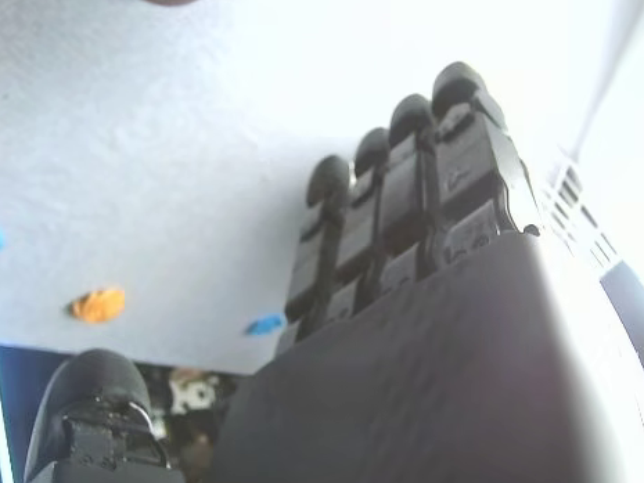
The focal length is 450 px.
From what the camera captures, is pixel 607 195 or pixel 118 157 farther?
pixel 607 195

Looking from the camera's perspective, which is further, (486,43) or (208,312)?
(208,312)

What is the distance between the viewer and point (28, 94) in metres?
0.212

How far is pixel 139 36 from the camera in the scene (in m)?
0.214

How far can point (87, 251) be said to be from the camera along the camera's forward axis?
334 mm

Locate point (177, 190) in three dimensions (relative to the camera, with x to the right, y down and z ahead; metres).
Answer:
(-0.100, -0.036, 0.320)

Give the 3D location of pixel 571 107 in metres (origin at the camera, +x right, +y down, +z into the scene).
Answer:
(0.279, -0.150, 0.504)

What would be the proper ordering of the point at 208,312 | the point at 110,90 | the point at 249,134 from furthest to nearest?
1. the point at 208,312
2. the point at 249,134
3. the point at 110,90

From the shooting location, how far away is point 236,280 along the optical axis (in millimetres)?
490

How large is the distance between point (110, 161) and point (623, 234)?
0.627m

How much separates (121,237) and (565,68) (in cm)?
42.1

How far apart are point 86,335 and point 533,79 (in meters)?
0.485

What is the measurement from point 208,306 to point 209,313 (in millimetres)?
22

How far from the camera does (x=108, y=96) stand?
23.3 cm

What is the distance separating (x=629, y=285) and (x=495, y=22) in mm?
499

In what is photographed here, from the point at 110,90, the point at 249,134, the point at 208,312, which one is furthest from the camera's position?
the point at 208,312

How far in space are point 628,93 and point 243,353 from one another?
0.620 meters

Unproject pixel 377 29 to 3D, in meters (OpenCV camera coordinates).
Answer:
(0.034, -0.130, 0.279)

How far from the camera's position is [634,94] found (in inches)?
18.14

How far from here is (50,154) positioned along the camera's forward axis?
0.247m

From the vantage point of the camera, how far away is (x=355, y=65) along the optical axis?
0.969ft

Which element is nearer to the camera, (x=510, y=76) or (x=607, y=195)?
(x=510, y=76)

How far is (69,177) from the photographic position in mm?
267
